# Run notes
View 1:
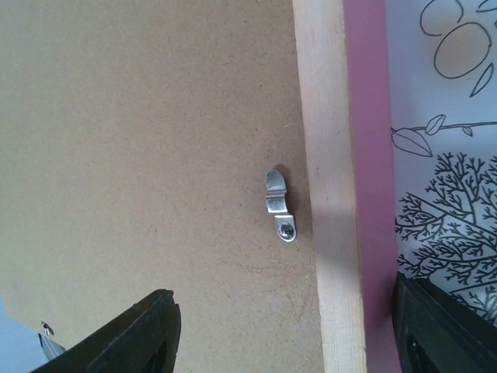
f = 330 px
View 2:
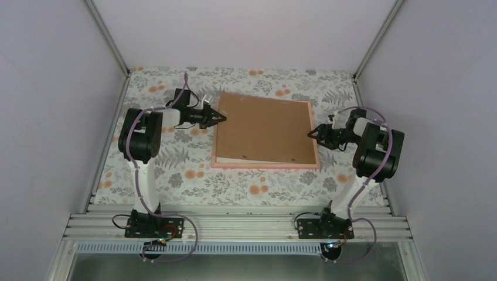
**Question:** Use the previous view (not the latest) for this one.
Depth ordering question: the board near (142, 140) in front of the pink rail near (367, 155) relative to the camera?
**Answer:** No.

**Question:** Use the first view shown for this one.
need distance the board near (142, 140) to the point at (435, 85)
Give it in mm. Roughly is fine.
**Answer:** The board near (142, 140) and the point at (435, 85) are 125 mm apart.

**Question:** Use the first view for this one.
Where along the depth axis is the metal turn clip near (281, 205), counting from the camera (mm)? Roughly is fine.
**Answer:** The range from the camera to the metal turn clip near (281, 205) is 111 mm.

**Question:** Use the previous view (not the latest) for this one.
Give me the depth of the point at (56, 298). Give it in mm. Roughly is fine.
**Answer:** The distance from the camera to the point at (56, 298) is 297 mm.

